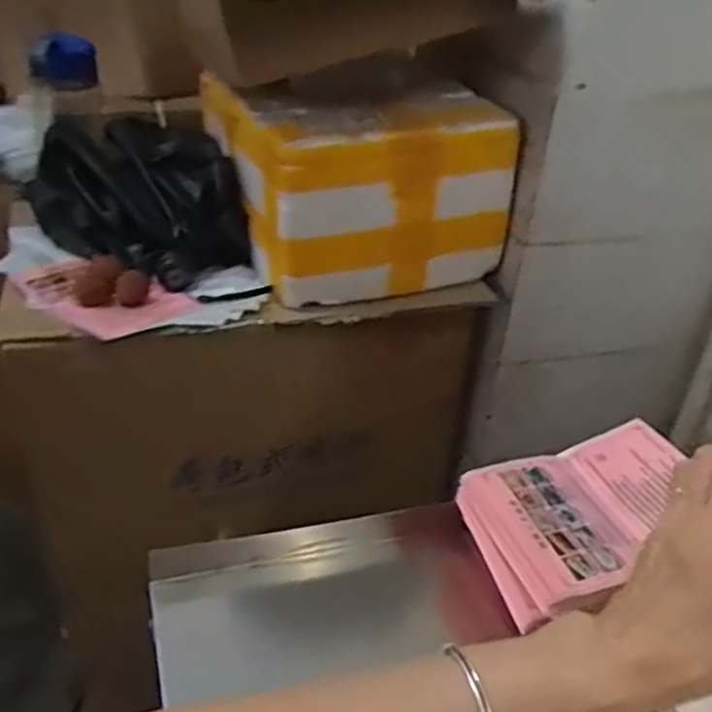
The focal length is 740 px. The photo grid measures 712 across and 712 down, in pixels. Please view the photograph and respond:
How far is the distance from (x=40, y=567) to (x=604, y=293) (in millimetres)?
812

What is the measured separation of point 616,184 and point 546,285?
0.414ft

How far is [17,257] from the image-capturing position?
0.784 meters

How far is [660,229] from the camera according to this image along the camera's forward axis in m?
0.792

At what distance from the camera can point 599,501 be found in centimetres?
56.7

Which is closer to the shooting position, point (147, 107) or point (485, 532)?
point (485, 532)

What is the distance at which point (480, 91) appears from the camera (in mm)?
775

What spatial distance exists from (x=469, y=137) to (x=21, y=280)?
463 mm

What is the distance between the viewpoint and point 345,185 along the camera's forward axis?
2.300 feet

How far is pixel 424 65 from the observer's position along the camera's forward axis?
70.5 centimetres

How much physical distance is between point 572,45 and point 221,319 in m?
0.413

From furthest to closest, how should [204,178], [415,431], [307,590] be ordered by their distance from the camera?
[415,431] → [204,178] → [307,590]

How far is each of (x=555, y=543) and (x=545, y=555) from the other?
1.1 cm

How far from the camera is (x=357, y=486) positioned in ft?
3.046

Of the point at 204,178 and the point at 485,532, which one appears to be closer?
the point at 485,532

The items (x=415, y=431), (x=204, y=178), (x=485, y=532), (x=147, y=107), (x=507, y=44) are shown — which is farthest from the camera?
(x=147, y=107)

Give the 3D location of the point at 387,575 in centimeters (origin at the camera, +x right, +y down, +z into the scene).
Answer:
(2.6, 18.2, 61.5)

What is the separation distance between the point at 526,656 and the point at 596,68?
0.563 metres

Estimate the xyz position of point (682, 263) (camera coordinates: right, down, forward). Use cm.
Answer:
(36.0, -10.2, 82.1)

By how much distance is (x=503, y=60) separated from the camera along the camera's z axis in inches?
29.02

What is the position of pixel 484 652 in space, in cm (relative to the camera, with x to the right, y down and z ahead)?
(6.4, 14.7, 36.9)

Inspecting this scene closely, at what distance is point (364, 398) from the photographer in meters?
0.831

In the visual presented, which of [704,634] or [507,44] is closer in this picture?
[704,634]
